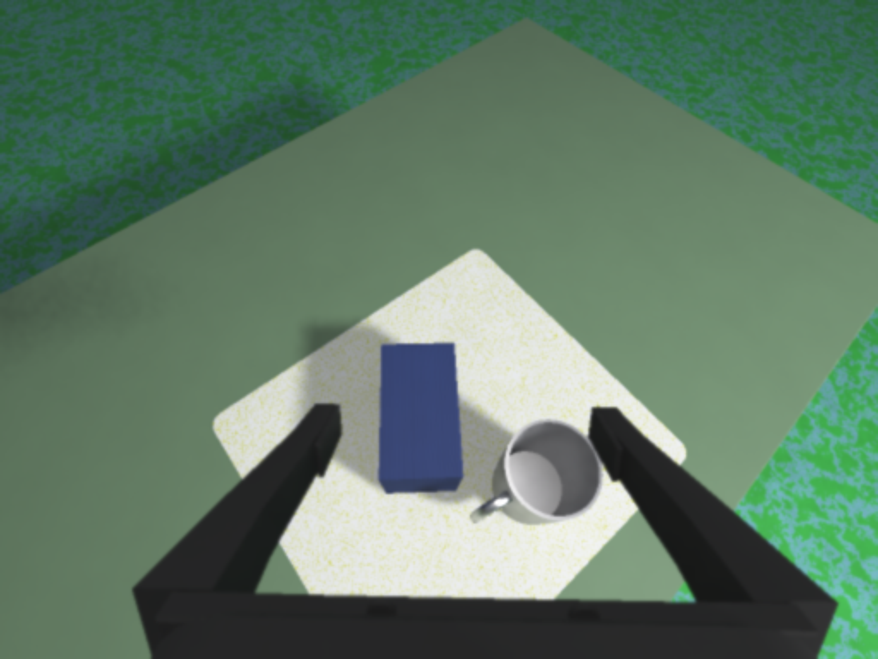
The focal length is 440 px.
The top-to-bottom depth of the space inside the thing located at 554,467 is 0.096 m.
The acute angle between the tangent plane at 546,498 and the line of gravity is 90 deg.
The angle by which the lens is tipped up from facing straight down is 28 deg.
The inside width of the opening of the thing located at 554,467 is 0.073 m.
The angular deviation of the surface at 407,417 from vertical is 90 deg.
